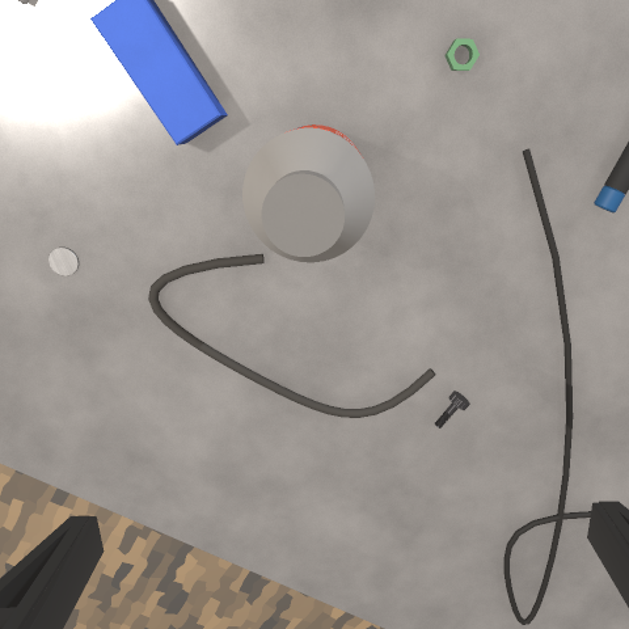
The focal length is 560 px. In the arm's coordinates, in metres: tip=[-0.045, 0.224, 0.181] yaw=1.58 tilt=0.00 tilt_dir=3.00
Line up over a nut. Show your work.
Nut: at (471, 50)
Where the gripper would land: (338, 244)
Offset right in the image: about 0.078 m
Offset up in the image: about 0.111 m
Image right, in the arm's axes = (cos(yaw), sin(yaw)) = (cos(1.58), sin(1.58)) = (-0.009, 1.000)
Image up, in the arm's axes = (-sin(yaw), cos(yaw)) = (-1.000, -0.009)
Move = offset right * image right + offset up * image up = 0.078 * (-0.009, 1.000) + 0.111 * (-1.000, -0.009) = (-0.112, 0.077) m
New position = tip + move = (-0.045, 0.224) + (-0.112, 0.077) = (-0.157, 0.301) m
Length of the move = sqrt((-0.112)^2 + 0.077^2) = 0.136 m
Lined up to begin with (within 0.02 m)? 0.136 >= 0.02, so no
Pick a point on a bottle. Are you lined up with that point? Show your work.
Bottle: at (307, 195)
Where the gripper would land: (338, 244)
Offset right in the image: about -0.012 m
Offset up in the image: about 0.051 m
Image right, in the arm's axes = (cos(yaw), sin(yaw)) = (cos(1.58), sin(1.58)) = (-0.009, 1.000)
Image up, in the arm's axes = (-sin(yaw), cos(yaw)) = (-1.000, -0.009)
Move = offset right * image right + offset up * image up = -0.012 * (-0.009, 1.000) + 0.051 * (-1.000, -0.009) = (-0.051, -0.012) m
New position = tip + move = (-0.045, 0.224) + (-0.051, -0.012) = (-0.096, 0.212) m
Length of the move = sqrt((-0.051)^2 + (-0.012)^2) = 0.052 m
Lined up (within 0.02 m)? 0.052 >= 0.02, so no
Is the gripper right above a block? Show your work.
Block: at (160, 67)
Where the gripper would land: (338, 244)
Offset right in the image: about -0.094 m
Offset up in the image: about 0.105 m
Image right, in the arm's axes = (cos(yaw), sin(yaw)) = (cos(1.58), sin(1.58)) = (-0.009, 1.000)
Image up, in the arm's axes = (-sin(yaw), cos(yaw)) = (-1.000, -0.009)
Move = offset right * image right + offset up * image up = -0.094 * (-0.009, 1.000) + 0.105 * (-1.000, -0.009) = (-0.104, -0.095) m
New position = tip + move = (-0.045, 0.224) + (-0.104, -0.095) = (-0.149, 0.129) m
Length of the move = sqrt((-0.104)^2 + (-0.095)^2) = 0.141 m
Lined up (within 0.02 m)? 0.141 >= 0.02, so no
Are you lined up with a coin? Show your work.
Coin: at (63, 261)
Where the gripper would land: (338, 244)
Offset right in the image: about -0.177 m
Offset up in the image: about -0.006 m
Image right, in the arm's axes = (cos(yaw), sin(yaw)) = (cos(1.58), sin(1.58)) = (-0.009, 1.000)
Image up, in the arm's axes = (-sin(yaw), cos(yaw)) = (-1.000, -0.009)
Move = offset right * image right + offset up * image up = -0.177 * (-0.009, 1.000) + (-0.006) * (-1.000, -0.009) = (0.008, -0.177) m
New position = tip + move = (-0.045, 0.224) + (0.008, -0.177) = (-0.037, 0.047) m
Length of the move = sqrt(0.008^2 + (-0.177)^2) = 0.177 m
Lined up (within 0.02 m)? 0.177 >= 0.02, so no
